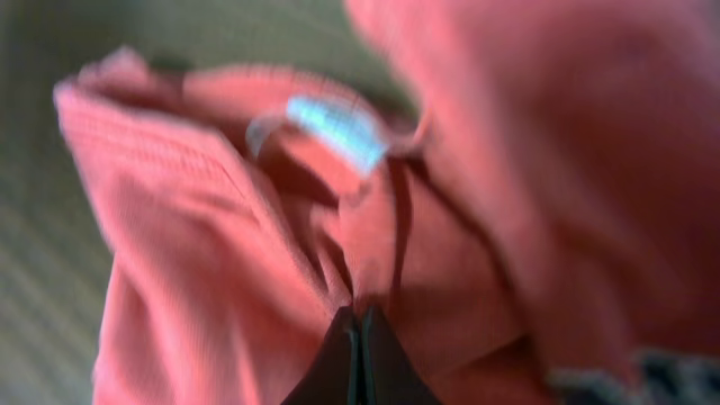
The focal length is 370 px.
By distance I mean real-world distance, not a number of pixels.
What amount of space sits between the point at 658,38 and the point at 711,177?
1.95 inches

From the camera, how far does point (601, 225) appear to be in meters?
0.110

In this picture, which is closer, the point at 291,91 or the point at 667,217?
the point at 667,217

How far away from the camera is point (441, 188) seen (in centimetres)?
12.4

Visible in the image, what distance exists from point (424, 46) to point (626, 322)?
109mm

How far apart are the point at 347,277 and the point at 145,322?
72 mm

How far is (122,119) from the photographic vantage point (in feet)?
0.476

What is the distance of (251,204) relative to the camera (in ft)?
0.420

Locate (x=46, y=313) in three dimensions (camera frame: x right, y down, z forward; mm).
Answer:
(-116, 42, 136)

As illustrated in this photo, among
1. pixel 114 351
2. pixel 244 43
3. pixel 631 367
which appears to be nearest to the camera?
pixel 631 367

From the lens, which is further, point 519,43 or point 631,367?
point 519,43

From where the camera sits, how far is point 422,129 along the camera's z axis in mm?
126

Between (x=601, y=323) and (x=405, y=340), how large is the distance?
56mm

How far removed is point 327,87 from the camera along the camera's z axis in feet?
0.463

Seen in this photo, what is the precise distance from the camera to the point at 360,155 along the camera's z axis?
127 millimetres

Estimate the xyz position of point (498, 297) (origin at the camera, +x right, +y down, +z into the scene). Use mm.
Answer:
(43, 29, 111)

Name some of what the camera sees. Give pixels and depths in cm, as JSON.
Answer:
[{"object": "pale neck label", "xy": [332, 126], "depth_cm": 13.1}]

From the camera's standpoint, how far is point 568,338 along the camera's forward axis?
104 mm
